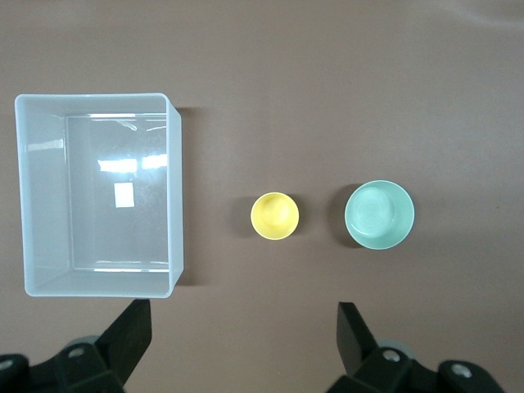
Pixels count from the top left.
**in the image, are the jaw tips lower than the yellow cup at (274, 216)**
yes

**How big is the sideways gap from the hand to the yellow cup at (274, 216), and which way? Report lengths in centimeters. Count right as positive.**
2.8

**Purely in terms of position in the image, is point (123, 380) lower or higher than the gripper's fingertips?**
lower

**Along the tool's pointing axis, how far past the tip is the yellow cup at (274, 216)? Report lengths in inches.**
16.7

